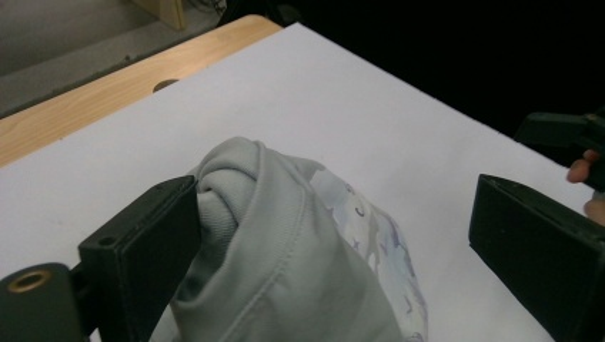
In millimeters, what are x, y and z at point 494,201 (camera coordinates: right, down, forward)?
(52, 8, 84)

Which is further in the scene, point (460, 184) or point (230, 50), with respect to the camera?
point (230, 50)

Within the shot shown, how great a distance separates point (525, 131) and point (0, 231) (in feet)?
1.439

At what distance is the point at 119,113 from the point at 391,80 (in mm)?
367

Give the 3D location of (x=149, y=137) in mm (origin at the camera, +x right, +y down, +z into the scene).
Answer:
(-172, -38, 346)

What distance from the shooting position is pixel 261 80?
1.402 ft

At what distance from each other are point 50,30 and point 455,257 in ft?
5.693

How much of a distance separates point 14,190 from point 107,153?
84 mm

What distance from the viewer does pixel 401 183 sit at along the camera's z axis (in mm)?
349

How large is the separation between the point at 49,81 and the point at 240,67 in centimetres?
113.7

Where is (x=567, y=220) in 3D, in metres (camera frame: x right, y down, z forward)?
(0.057, 0.011, 0.066)

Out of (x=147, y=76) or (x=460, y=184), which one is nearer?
(x=460, y=184)

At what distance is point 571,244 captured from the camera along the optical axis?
0.204 ft

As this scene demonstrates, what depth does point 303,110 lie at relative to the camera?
0.403 meters

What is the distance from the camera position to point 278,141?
36.6 centimetres

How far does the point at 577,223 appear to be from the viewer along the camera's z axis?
0.213ft

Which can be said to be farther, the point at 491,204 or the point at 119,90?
the point at 119,90

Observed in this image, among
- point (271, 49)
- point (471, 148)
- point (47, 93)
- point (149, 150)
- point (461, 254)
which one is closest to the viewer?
point (461, 254)

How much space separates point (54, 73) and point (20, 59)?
158 mm

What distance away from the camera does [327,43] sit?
50.1 centimetres

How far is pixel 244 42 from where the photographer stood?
1.621 feet

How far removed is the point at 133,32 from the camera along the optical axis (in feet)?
4.530

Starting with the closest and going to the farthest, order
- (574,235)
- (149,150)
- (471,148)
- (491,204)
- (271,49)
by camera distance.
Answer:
(574,235), (491,204), (149,150), (471,148), (271,49)
